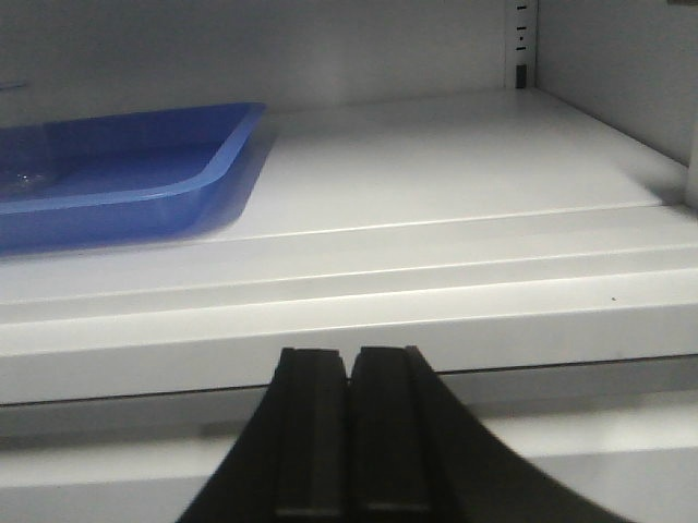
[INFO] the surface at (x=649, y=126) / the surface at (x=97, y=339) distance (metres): 0.347
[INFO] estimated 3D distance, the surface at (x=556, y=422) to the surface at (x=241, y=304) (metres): 0.141
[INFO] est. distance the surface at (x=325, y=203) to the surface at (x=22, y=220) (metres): 0.157
